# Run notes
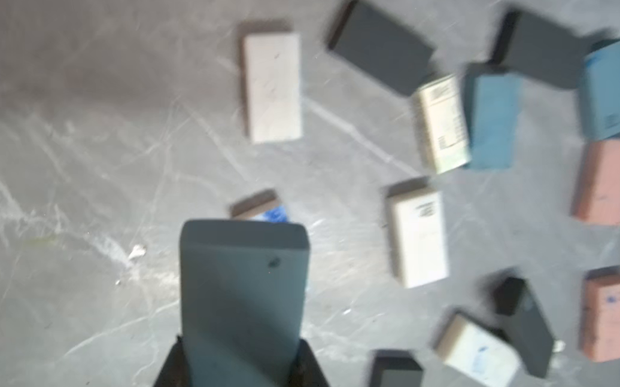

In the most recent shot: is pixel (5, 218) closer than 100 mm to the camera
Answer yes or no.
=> no
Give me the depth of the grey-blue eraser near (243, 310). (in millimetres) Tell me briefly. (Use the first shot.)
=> I'd estimate 81 mm.
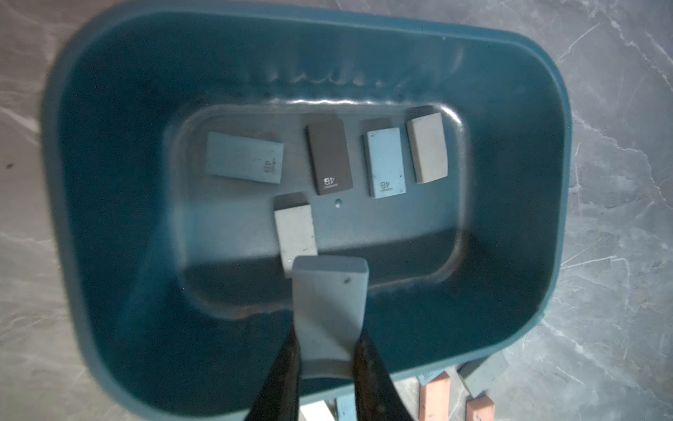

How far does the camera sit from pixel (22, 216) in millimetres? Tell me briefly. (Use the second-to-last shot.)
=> It's 160 mm away.
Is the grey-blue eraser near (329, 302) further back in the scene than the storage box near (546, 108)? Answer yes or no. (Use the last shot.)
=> no
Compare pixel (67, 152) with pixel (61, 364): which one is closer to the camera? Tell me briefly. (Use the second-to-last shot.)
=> The closer one is pixel (67, 152).
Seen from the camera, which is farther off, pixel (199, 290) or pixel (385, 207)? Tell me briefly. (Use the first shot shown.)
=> It would be pixel (385, 207).
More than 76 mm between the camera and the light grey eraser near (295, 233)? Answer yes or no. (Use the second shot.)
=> yes
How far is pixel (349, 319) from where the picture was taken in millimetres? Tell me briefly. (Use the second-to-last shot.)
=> Maybe 228 mm.
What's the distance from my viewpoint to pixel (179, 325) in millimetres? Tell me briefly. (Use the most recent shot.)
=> It's 136 mm away.
